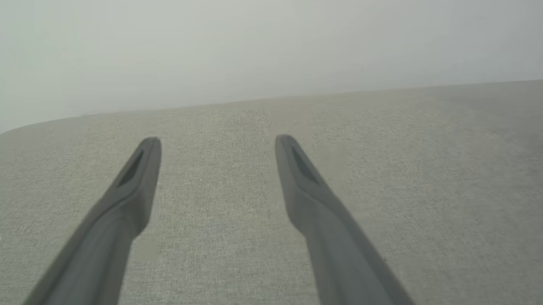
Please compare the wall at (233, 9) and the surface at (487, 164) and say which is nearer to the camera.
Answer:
surface at (487, 164)
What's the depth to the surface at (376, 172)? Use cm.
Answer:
29.9
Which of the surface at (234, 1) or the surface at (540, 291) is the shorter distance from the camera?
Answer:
surface at (540, 291)
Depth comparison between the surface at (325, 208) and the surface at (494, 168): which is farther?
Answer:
surface at (494, 168)
